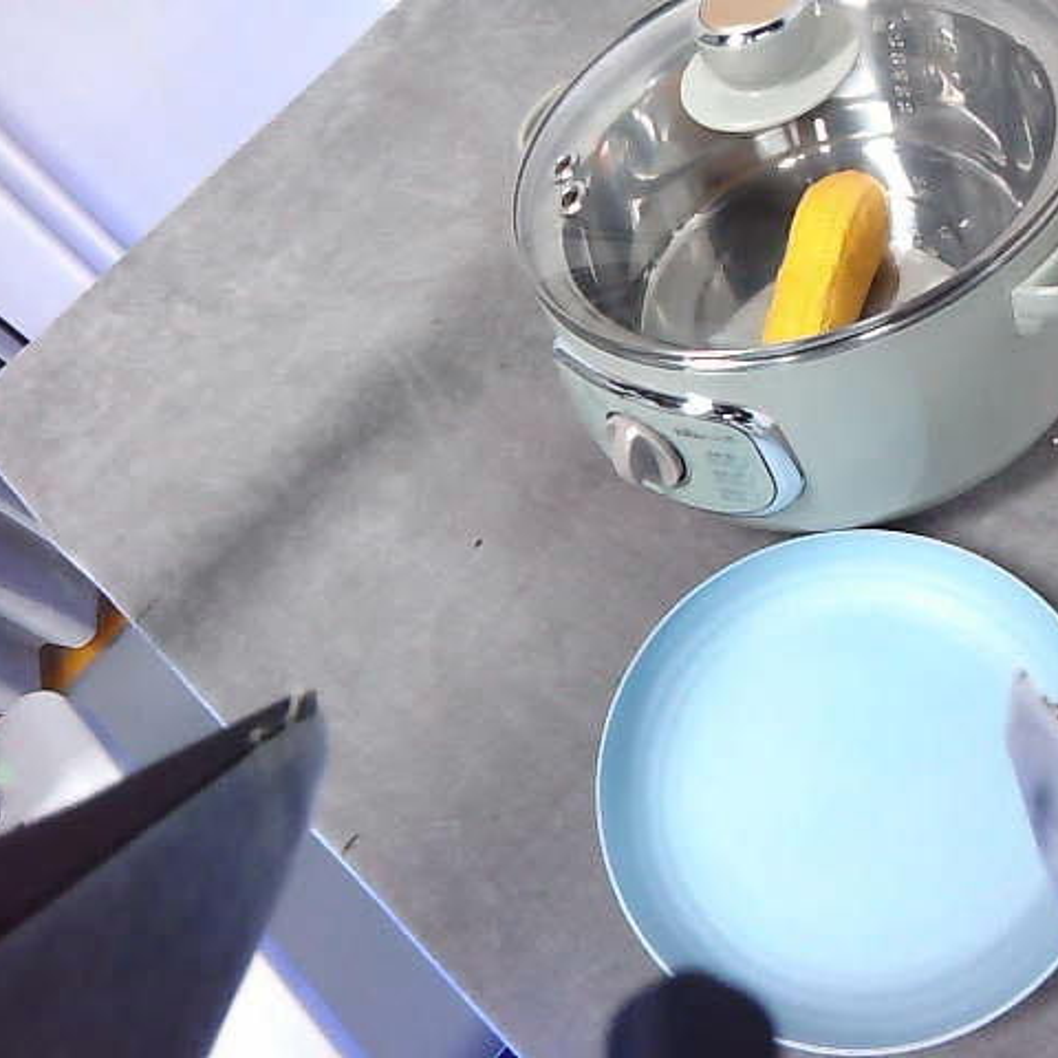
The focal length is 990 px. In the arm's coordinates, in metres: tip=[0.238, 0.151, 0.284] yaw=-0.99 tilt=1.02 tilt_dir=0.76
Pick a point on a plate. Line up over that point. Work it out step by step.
Plate: pixel (856, 783)
Where the gripper would land: (876, 1036)
Gap right in the image ≈ 0.002 m
Gap up in the image ≈ 0.088 m
Image right, in the arm's axes = (cos(yaw), sin(yaw)) = (cos(-0.99), sin(-0.99)) = (0.549, -0.836)
Image up, in the arm's axes = (-sin(yaw), cos(yaw)) = (0.836, 0.549)
Move = gap right × image right + gap up × image up = 0.002 × (0.549, -0.836) + 0.088 × (0.836, 0.549) = (0.075, 0.047) m
Target = tip + move = (0.238, 0.151) + (0.075, 0.047) = (0.313, 0.198) m
Length of the move = √(0.075² + 0.047²) = 0.089 m
Lined up before the move (within 0.02 m)? 0.089 ≥ 0.02, so no
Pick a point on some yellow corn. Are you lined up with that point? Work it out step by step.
Yellow corn: pixel (823, 254)
Where the gripper would land: (876, 1036)
Gap right in the image ≈ 0.019 m (measured in the arm's xy plane; from this camera angle, the point appears left of the landing spot)
Gap up in the image ≈ 0.286 m
Image right, in the arm's axes = (cos(yaw), sin(yaw)) = (cos(-0.99), sin(-0.99)) = (0.549, -0.836)
Image up, in the arm's axes = (-sin(yaw), cos(yaw)) = (0.836, 0.549)
Move = gap right × image right + gap up × image up = 0.019 × (0.549, -0.836) + 0.286 × (0.836, 0.549) = (0.250, 0.141) m
Target = tip + move = (0.238, 0.151) + (0.250, 0.141) = (0.488, 0.292) m
Length of the move = √(0.250² + 0.141²) = 0.287 m
Lined up (within 0.02 m)? 0.287 ≥ 0.02, so no
